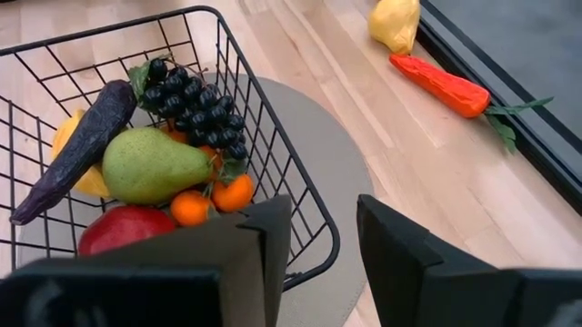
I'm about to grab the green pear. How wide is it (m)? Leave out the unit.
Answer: 0.098
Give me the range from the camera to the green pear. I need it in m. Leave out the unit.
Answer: 0.264
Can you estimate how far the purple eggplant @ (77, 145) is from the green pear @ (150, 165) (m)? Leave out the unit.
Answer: 0.064
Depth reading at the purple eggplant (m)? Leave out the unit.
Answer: 0.255
